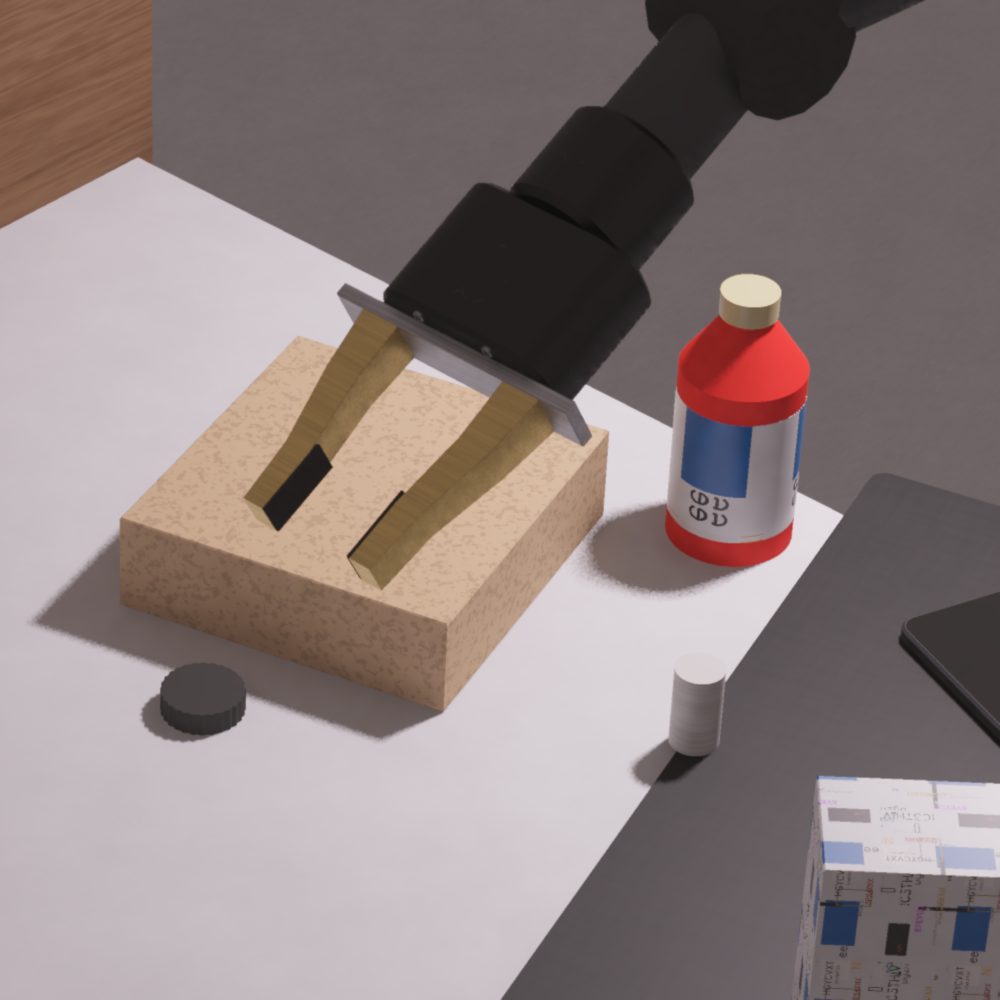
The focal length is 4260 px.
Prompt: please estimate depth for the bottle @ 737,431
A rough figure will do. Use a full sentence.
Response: The z-distance from the camera to the bottle @ 737,431 is 2.1 m.

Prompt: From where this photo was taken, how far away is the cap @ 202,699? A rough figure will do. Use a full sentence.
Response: From the look of it, the cap @ 202,699 is 2.0 m from the camera.

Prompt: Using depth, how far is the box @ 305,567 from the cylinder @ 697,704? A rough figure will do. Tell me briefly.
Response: From the box @ 305,567 to the cylinder @ 697,704 it is 0.2 m.

